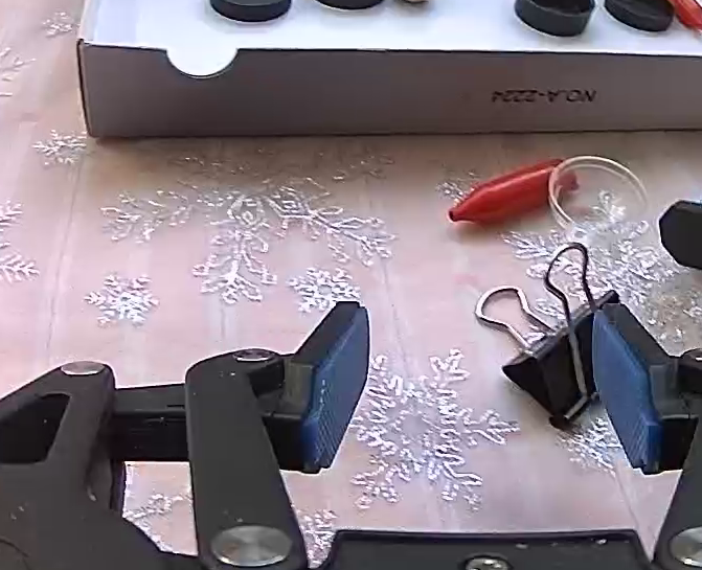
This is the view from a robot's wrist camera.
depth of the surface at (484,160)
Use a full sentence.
The scene depth at the surface at (484,160) is 245 millimeters.
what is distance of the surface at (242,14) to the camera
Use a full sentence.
Seen from the camera, the surface at (242,14) lies at a depth of 281 millimeters.
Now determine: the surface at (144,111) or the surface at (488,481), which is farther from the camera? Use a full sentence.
Comparing the surface at (144,111) with the surface at (488,481), the object at greater depth is the surface at (144,111).
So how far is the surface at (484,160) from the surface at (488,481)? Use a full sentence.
In the real scene, the surface at (484,160) and the surface at (488,481) are separated by 113 millimeters, point to point.
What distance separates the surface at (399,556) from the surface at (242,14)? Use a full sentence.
distance from the surface at (399,556) to the surface at (242,14) is roughly 253 millimeters
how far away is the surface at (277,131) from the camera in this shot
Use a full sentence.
The camera sees the surface at (277,131) at a depth of 240 millimeters.
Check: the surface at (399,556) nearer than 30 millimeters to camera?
No
